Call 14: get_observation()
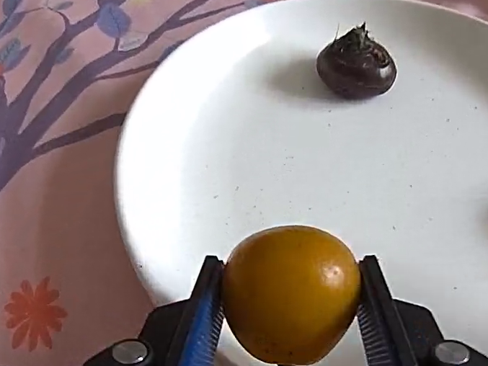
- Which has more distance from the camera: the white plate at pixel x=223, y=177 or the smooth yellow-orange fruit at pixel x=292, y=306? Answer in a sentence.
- Between the white plate at pixel x=223, y=177 and the smooth yellow-orange fruit at pixel x=292, y=306, the one that lies farther from the camera is the white plate.
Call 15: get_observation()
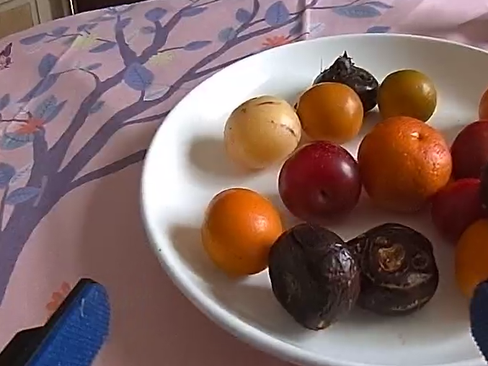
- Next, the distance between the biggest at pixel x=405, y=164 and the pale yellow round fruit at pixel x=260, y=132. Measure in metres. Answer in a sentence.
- Measured in 3D, the distance from the biggest at pixel x=405, y=164 to the pale yellow round fruit at pixel x=260, y=132 is 0.078 metres.
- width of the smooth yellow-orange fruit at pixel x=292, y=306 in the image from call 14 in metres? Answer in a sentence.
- From the image, the width of the smooth yellow-orange fruit at pixel x=292, y=306 in the image from call 14 is estimated at 0.034 metres.
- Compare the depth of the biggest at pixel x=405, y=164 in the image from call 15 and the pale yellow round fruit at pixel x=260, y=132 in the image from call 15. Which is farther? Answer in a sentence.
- Between the biggest at pixel x=405, y=164 in the image from call 15 and the pale yellow round fruit at pixel x=260, y=132 in the image from call 15, the greater distance from the camera belongs to the pale yellow round fruit.
